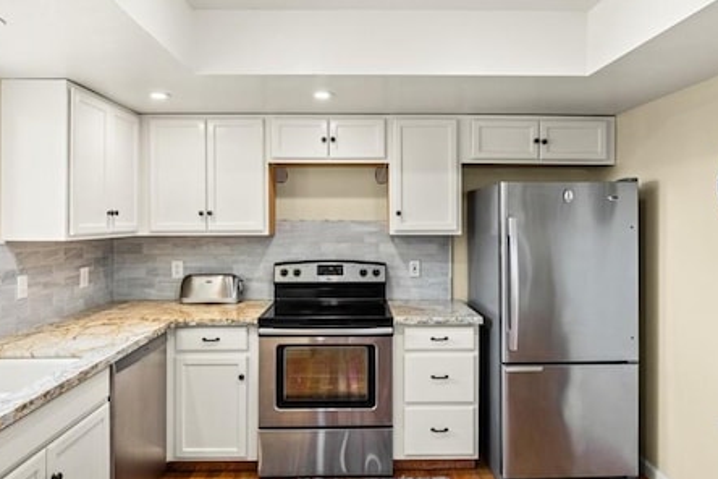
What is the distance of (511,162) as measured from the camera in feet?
11.1

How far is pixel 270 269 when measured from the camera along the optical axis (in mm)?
3673

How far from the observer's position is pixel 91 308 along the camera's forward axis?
333cm

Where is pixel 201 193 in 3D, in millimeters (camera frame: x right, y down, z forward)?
(-988, -287, 3382)

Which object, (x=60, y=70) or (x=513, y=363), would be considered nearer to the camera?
(x=60, y=70)

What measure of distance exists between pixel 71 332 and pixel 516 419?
231cm

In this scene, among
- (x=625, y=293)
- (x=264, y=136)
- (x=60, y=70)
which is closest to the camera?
(x=60, y=70)

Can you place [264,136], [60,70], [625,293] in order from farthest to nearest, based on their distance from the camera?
[264,136]
[625,293]
[60,70]

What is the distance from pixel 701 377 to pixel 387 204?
2049 mm

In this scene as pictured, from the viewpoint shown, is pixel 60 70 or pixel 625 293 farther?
pixel 625 293

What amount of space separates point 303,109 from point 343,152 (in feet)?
1.17

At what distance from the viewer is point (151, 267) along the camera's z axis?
3.68 metres

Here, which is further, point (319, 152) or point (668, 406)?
point (319, 152)

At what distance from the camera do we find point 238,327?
3039 millimetres

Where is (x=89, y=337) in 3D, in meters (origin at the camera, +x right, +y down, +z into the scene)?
(-1.24, 0.45, 2.47)

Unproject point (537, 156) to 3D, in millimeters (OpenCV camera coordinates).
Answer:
(1114, -517, 3341)

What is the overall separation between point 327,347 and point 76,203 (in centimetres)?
148

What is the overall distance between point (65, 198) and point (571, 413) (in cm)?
279

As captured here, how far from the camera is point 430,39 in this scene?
2539 millimetres

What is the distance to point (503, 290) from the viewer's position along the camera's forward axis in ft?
9.37

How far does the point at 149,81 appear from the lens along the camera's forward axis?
8.66 feet

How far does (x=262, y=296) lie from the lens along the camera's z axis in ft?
12.1

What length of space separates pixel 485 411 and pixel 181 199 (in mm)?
2290
